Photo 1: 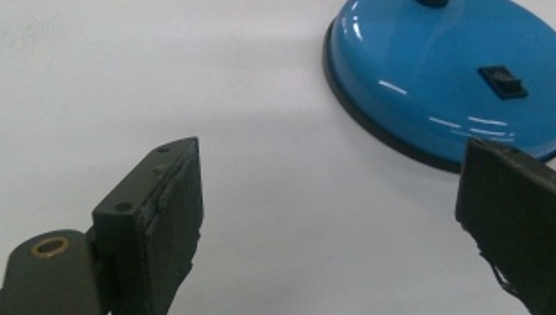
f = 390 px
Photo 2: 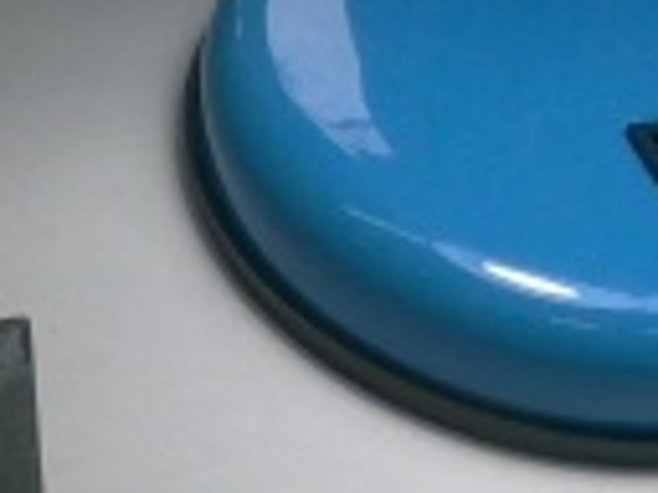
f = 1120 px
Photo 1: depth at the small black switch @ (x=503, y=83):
18 cm.
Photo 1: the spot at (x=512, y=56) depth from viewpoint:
20 cm.
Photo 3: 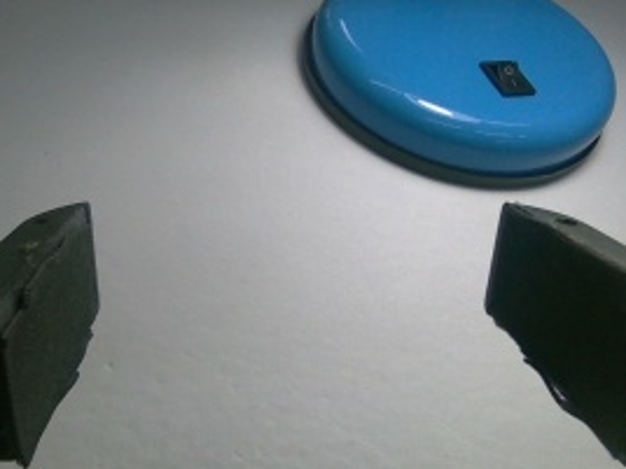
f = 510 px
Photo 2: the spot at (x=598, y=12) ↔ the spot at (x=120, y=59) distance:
9 cm.
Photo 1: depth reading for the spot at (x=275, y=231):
15 cm.
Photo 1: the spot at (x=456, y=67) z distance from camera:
19 cm.
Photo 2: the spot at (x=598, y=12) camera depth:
20 cm.
